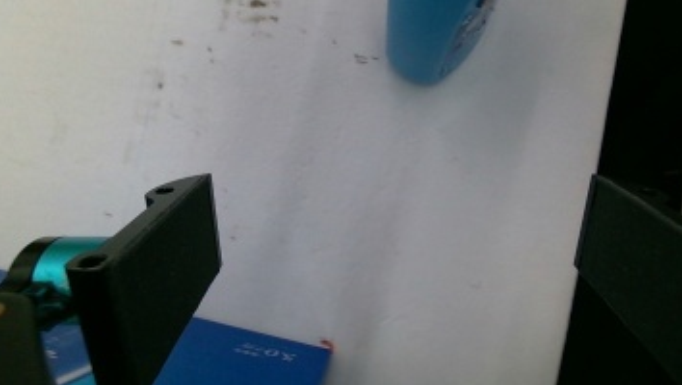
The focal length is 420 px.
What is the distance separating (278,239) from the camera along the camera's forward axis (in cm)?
27.6

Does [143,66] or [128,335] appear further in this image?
[143,66]

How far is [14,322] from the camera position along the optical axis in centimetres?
6.2

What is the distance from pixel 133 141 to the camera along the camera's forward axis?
288 millimetres

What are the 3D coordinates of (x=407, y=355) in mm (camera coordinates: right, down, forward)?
(43, 104, 266)

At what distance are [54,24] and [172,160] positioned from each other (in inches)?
5.11

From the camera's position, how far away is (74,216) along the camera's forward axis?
0.952 feet

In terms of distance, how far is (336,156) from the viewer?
0.275m

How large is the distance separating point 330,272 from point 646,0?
0.374m

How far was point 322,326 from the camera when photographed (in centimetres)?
27.1

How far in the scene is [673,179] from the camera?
0.339 metres

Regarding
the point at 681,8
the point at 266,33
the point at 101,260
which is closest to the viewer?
the point at 101,260

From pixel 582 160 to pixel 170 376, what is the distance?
264 millimetres

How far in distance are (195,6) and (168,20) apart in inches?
0.82

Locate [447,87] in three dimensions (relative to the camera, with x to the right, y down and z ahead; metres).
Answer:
(0.070, -0.069, 0.269)

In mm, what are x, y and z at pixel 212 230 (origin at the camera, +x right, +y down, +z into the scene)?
(-31, 9, 104)

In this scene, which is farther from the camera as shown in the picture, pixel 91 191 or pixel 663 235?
pixel 91 191

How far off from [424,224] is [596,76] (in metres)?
0.147

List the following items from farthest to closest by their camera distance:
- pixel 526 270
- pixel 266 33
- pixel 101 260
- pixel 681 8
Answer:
pixel 681 8 → pixel 266 33 → pixel 526 270 → pixel 101 260

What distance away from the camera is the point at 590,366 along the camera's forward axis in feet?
1.145

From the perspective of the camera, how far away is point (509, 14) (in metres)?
0.266

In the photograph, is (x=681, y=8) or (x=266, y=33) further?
(x=681, y=8)
